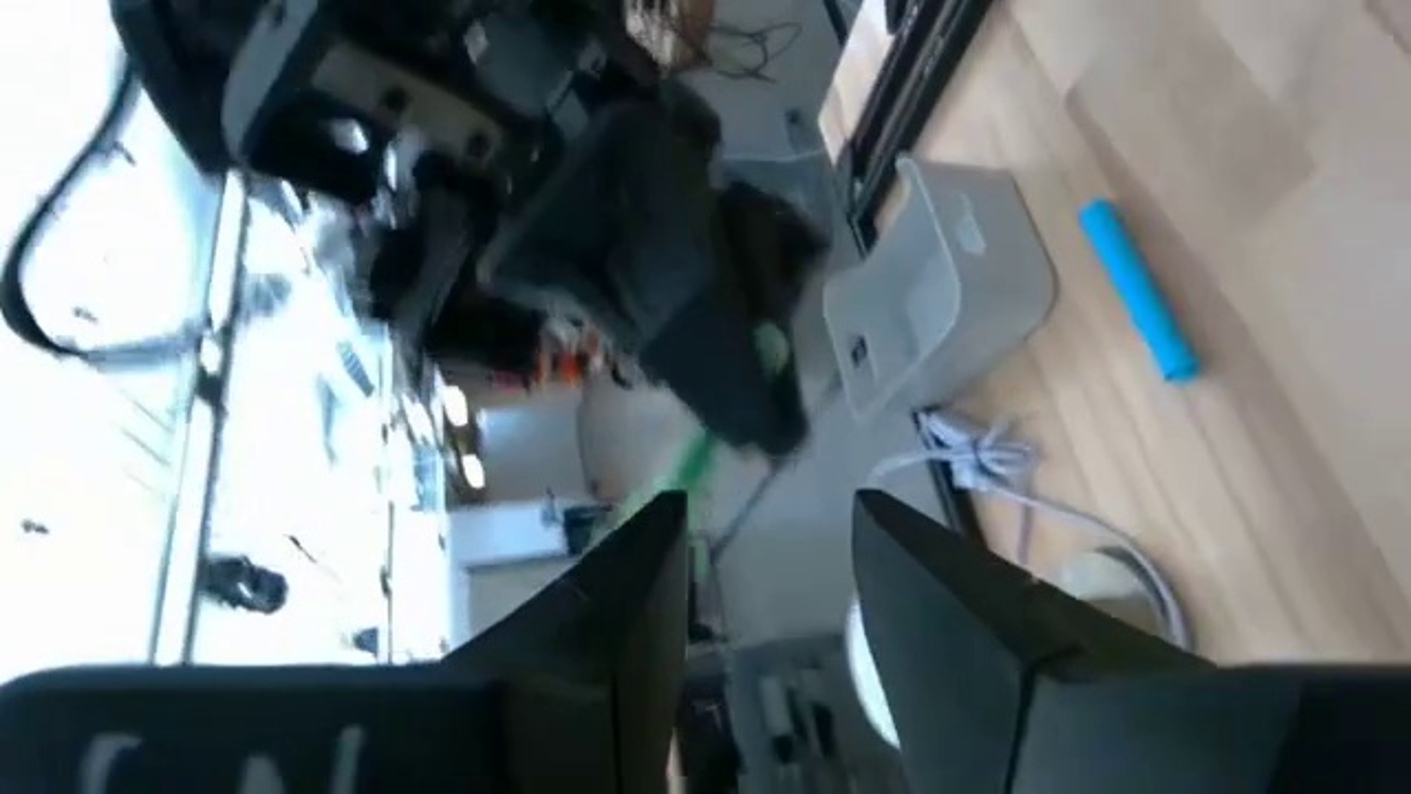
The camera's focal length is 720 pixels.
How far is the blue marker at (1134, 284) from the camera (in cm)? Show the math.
True size ≈ 11.8 cm
Edge pixels: (1091, 204), (1187, 381)
Size in pixels = √((1187 − 1091)² + (381 − 204)²) = 201 px
Distance = focal length × true size / size in pixels = 720 × 11.8 / 201 = 42.3 cm
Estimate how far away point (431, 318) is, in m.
0.212
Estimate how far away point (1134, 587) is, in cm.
41.9
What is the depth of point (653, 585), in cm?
7.4
